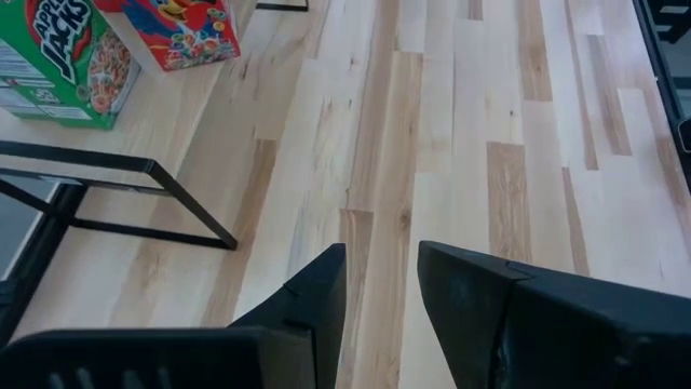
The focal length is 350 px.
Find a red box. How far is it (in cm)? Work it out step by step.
Location: (186, 27)
Edges: (140, 35), (235, 35)
Size in pixels = 235 - 140 = 95 px
True size ~ 7.4 cm
Depth = focal length * true size / size in pixels = 350 * 7.4 / 95 = 27.3 cm
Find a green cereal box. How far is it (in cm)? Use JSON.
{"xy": [68, 65], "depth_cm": 23.8}
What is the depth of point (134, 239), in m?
0.40
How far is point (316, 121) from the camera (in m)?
0.46
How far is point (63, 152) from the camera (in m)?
0.23
